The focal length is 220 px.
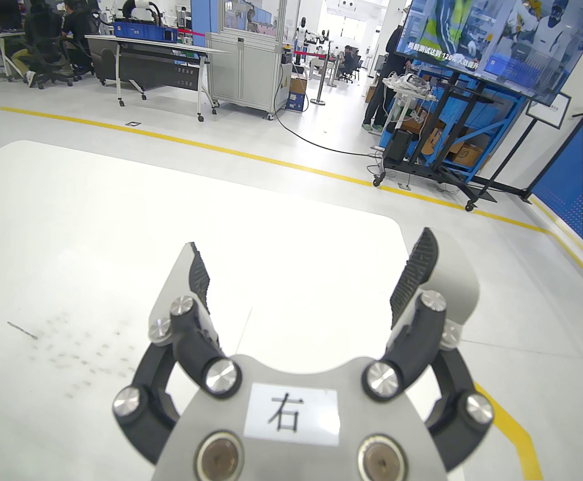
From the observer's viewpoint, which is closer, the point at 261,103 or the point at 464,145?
the point at 464,145

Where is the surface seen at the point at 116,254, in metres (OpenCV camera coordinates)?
(-0.269, 0.041, 0.324)

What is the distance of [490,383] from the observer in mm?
907

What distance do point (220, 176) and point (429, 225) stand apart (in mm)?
1767

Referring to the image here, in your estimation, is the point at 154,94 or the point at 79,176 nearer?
the point at 79,176

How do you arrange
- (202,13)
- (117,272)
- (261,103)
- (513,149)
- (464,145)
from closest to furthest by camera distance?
(117,272) < (513,149) < (464,145) < (261,103) < (202,13)

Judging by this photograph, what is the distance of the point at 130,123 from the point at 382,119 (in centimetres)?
370.6

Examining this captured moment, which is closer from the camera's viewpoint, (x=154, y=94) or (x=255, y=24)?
(x=255, y=24)

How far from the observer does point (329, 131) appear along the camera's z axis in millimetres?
3077

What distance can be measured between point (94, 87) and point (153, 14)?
1389 mm

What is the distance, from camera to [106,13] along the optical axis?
2966 mm

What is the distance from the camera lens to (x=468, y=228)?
1794 mm

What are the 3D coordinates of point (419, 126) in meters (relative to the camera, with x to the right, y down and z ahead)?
(1.616, -1.270, 2.659)

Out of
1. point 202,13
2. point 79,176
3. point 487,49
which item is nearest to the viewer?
point 79,176

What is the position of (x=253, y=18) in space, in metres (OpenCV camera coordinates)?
(-0.470, -2.664, 2.618)

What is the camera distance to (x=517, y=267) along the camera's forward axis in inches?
59.74

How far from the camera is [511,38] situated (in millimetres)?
1382

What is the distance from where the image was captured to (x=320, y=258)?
1.258 ft

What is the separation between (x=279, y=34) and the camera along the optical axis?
8.350 ft

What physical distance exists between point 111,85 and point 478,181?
534.7 cm

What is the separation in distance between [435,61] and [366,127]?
6.156 feet

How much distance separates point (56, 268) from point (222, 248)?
0.786 ft

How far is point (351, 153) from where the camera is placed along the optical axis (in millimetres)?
2638
